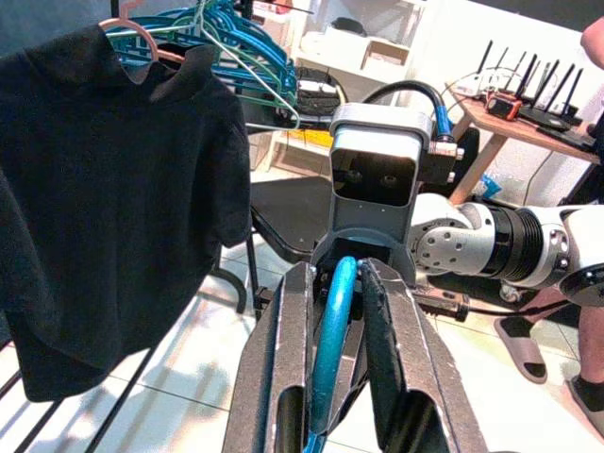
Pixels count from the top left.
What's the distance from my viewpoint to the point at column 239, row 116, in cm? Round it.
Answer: It's about 55 cm away.
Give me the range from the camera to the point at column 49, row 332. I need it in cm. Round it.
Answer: Looks like 44 cm.
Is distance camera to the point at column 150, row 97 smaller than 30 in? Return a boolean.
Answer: True
